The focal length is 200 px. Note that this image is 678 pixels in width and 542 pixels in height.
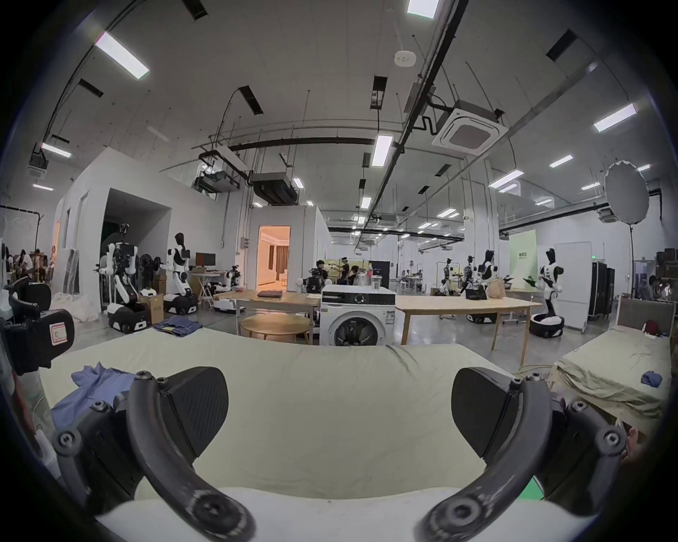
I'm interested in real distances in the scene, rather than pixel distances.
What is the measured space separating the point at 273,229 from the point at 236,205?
5.030 ft

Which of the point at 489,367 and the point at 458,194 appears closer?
the point at 489,367

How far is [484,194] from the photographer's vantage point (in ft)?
17.884

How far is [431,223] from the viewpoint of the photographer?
7.606 metres

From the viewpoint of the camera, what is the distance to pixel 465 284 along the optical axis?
15.872 feet

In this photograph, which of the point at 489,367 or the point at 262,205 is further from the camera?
the point at 262,205

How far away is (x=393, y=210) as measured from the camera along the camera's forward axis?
886.1cm

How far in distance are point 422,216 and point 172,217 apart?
9164mm

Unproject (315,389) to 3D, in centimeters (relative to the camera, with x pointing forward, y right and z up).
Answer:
(64.7, -8.4, -43.2)

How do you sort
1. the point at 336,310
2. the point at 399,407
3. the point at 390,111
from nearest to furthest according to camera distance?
the point at 399,407
the point at 336,310
the point at 390,111

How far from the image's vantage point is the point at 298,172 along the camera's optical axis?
8.058 m

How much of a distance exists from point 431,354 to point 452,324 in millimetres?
3374

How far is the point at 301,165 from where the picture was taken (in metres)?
7.475

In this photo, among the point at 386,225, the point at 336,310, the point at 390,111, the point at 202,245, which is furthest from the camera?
the point at 386,225

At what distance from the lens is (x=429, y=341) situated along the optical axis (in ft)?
9.311

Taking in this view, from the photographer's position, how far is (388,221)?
833.2cm

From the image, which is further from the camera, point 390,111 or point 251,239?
point 251,239

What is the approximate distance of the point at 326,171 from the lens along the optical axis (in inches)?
313.95

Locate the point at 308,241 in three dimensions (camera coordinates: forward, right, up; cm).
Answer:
(654.9, -101.0, 99.6)

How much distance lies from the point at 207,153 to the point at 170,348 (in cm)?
493.0

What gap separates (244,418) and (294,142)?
4.559 metres

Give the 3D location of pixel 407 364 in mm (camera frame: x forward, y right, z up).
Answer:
(860, 327, -445)

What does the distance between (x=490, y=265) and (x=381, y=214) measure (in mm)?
5434
